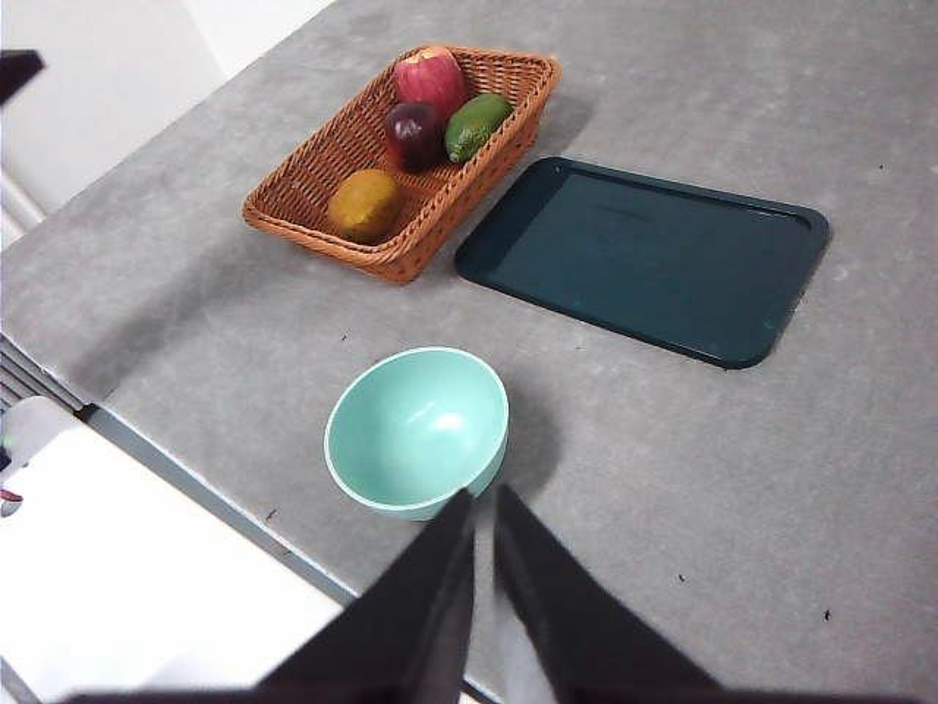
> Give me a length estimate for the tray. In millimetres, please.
270 mm.
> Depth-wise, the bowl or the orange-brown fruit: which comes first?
The bowl.
